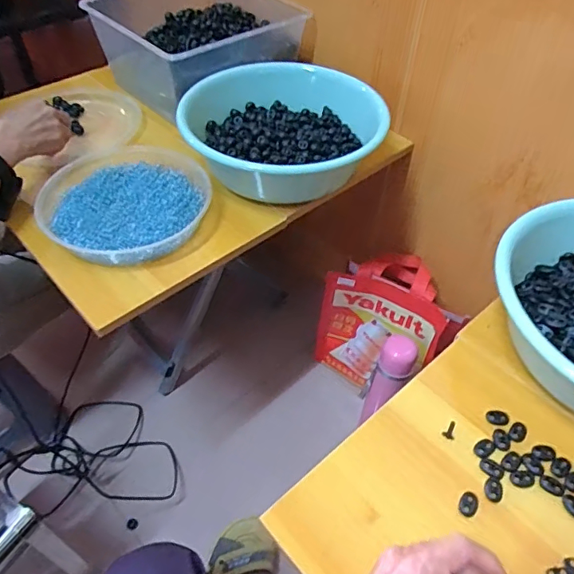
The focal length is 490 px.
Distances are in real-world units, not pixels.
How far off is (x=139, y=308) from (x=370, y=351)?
0.531 m

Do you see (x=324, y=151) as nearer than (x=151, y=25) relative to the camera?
Yes

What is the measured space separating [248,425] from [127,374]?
0.885 ft

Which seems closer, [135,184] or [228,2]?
[135,184]

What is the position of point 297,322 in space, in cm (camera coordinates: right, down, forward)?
(2.4, 8.0, 110.3)

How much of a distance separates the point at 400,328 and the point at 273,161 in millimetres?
396

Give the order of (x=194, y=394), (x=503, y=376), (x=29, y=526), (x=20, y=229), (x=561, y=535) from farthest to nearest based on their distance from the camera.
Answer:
(x=194, y=394) > (x=20, y=229) > (x=29, y=526) > (x=503, y=376) > (x=561, y=535)

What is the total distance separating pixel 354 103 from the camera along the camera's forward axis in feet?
2.378

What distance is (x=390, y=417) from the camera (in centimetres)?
48.5

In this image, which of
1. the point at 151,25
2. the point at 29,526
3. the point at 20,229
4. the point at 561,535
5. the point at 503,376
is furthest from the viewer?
the point at 151,25

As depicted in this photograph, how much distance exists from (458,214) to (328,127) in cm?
26.6

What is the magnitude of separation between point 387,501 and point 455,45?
1.894ft

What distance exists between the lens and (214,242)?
65.7 cm

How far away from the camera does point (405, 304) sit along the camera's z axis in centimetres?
86.6

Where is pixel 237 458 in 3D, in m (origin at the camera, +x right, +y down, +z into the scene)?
(-0.094, 0.327, 0.935)

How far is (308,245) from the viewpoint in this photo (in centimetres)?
105.8

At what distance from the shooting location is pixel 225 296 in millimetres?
1084

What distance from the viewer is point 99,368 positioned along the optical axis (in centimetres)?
98.9

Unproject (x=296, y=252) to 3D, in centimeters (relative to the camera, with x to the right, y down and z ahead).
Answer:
(2.0, -7.6, 107.1)

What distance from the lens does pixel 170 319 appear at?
91.6 cm

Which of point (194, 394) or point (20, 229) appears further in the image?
point (194, 394)

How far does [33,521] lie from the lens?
57.8 centimetres

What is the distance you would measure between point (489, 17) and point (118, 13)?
0.576 m
